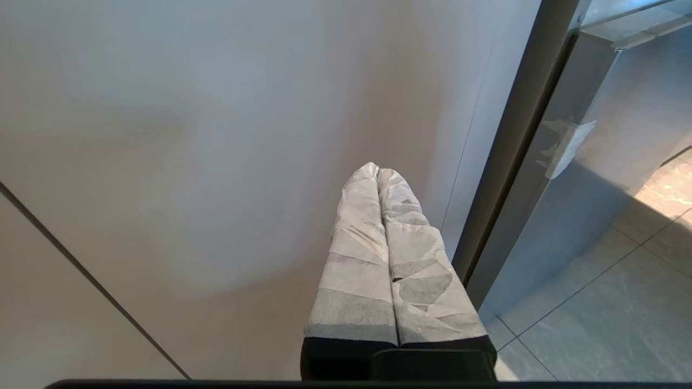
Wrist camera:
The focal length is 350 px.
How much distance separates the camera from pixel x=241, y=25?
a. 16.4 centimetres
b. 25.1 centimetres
b

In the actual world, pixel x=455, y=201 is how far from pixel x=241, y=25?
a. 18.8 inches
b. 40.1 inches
a

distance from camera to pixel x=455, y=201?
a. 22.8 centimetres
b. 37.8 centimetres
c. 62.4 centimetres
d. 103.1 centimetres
c

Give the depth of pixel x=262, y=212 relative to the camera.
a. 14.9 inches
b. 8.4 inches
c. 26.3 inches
a

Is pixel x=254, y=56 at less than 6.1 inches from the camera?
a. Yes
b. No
b

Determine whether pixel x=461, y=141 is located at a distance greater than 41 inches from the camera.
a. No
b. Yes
a

